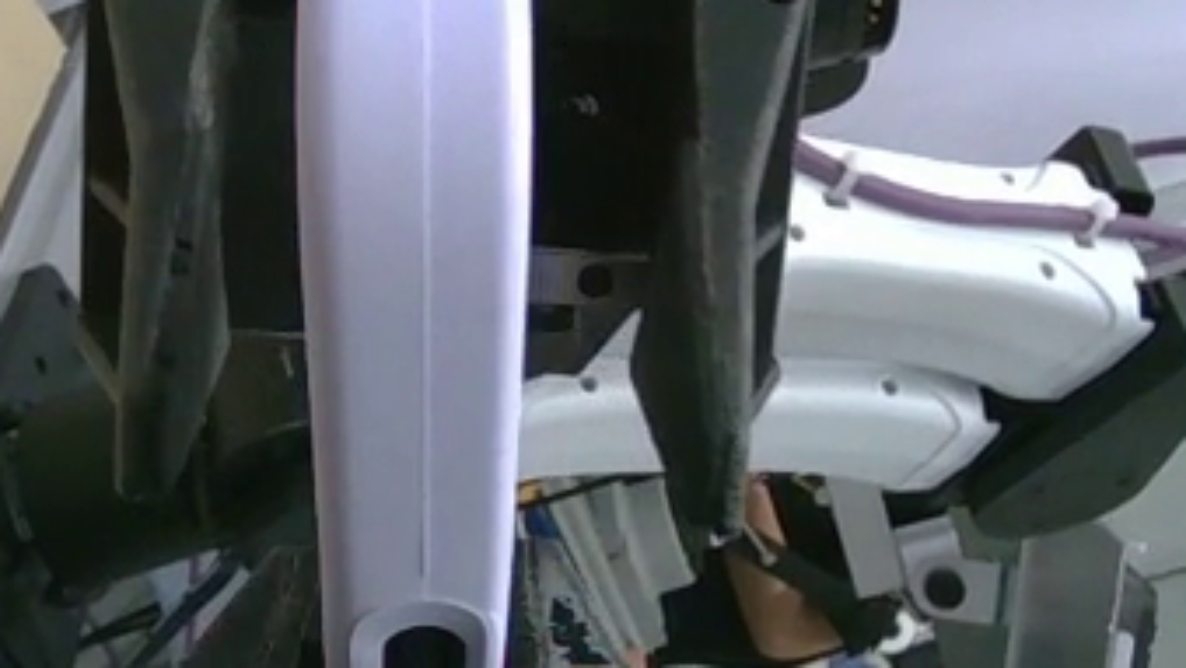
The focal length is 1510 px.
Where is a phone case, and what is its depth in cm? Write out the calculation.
Position in the image: (411, 162)
Edges: (309, 382), (519, 382)
Span in the image = 519 - 309 = 210 px
Real span ≈ 1.1 cm
Distance from the camera = focal length × real span / span in the image = 1510 × 1.1 / 210 = 7.9 cm
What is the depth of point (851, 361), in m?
0.459
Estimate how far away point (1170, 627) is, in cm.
314.6
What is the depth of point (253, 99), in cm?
22.2
